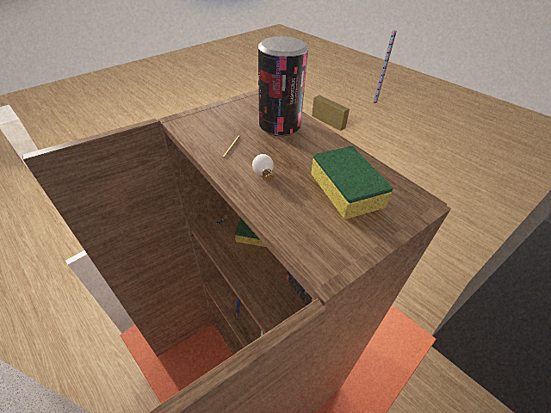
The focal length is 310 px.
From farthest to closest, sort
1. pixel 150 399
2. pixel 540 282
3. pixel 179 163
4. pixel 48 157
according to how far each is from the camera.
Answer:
pixel 150 399 > pixel 540 282 > pixel 179 163 > pixel 48 157

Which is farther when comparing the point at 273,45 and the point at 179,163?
the point at 179,163

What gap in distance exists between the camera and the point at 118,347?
1719 mm

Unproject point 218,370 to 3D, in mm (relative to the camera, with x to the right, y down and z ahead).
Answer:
(-44, 127, 240)

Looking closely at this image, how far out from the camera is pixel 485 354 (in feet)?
4.927

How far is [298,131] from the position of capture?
484 mm

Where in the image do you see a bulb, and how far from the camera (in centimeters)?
(263, 166), 38.6 centimeters

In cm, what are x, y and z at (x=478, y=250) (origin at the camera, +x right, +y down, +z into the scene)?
(147.3, 32.2, 225.8)

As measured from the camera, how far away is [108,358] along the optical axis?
5.500 ft

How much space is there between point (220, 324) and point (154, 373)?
22.8cm

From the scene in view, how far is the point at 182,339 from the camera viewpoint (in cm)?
96.5

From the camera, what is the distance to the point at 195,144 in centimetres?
45.1

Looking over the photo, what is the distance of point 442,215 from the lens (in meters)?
0.364

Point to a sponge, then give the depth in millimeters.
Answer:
(350,181), 352 millimeters

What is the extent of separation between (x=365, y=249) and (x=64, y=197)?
0.452 metres

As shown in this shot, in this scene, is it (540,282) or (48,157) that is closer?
(48,157)

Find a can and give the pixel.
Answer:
(281, 84)

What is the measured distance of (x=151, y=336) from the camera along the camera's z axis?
856mm

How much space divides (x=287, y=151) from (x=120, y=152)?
0.264 metres

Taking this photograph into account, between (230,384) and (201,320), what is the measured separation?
0.775 metres
